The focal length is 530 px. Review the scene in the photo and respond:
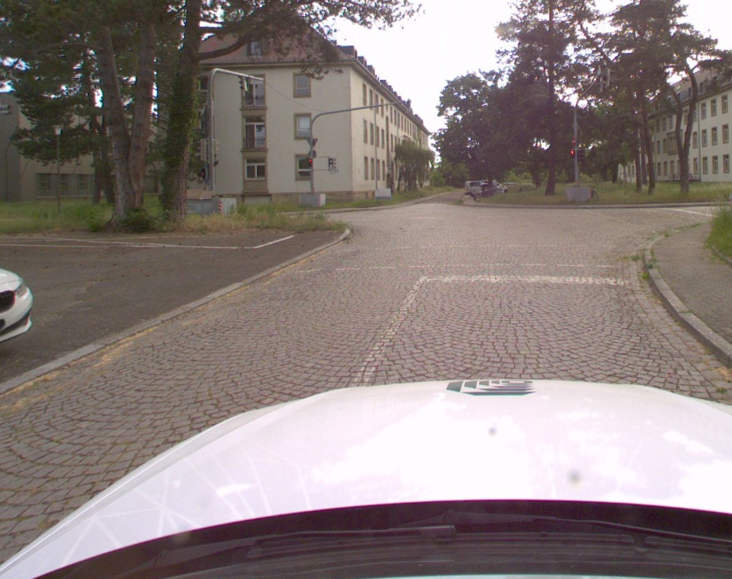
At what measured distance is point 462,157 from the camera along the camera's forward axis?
50.9 meters

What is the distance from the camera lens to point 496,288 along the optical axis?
7.38 meters

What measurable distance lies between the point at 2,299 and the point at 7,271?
0.60 meters

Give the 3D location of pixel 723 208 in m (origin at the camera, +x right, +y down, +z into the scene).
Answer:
(8.11, -1.63, 10.52)

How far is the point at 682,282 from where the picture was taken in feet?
22.0

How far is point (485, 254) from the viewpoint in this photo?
417 inches

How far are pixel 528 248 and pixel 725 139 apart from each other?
58.1 meters

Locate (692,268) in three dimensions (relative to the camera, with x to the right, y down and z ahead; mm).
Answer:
(5142, -220, 7583)

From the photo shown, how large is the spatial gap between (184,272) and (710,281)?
8.80 metres

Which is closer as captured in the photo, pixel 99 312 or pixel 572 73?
pixel 99 312

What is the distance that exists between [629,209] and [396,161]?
43.3m

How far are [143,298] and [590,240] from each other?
382 inches

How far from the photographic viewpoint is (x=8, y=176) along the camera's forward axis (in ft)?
170

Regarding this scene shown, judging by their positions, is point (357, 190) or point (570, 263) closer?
point (570, 263)

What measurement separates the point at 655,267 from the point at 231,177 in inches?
1712

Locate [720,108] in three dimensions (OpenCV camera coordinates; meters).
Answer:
(41.81, -20.33, 52.77)

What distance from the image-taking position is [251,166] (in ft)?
161

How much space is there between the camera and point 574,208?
87.2 feet

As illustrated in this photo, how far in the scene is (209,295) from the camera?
8759 millimetres

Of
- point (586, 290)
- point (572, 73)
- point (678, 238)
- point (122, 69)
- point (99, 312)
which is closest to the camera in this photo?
point (586, 290)

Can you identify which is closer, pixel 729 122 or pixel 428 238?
pixel 428 238

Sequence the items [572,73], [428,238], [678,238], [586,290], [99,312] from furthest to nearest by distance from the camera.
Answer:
[572,73], [428,238], [678,238], [99,312], [586,290]

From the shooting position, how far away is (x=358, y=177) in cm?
4707
